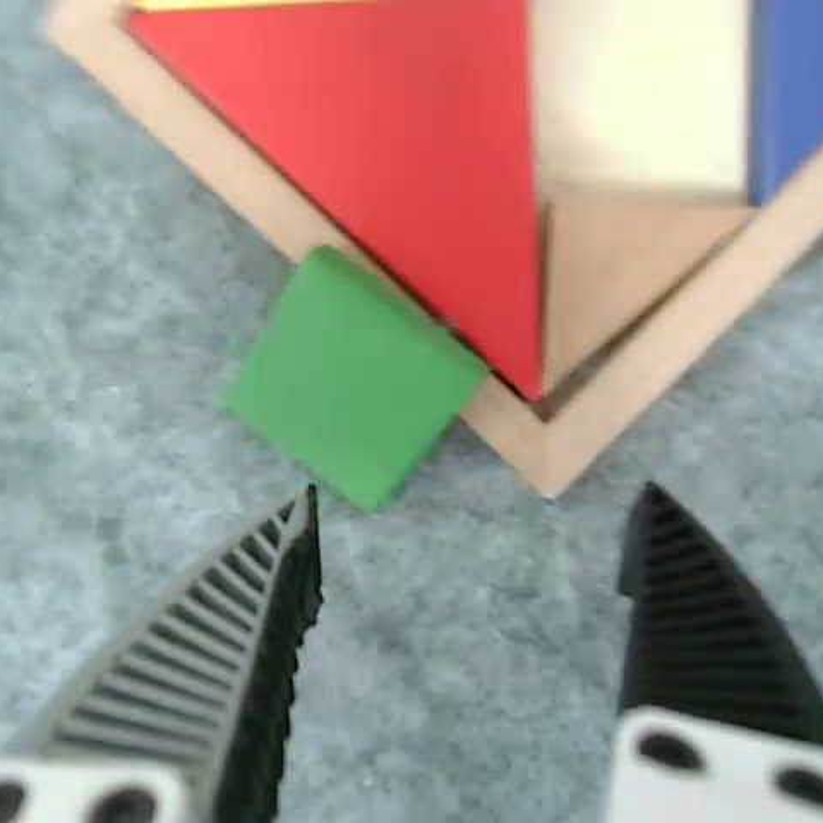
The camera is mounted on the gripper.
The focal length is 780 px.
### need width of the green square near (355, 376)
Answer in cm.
approx. 3 centimeters

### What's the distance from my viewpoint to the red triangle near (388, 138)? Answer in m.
approx. 0.13 meters

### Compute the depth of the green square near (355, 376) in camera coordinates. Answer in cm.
approx. 13 centimeters

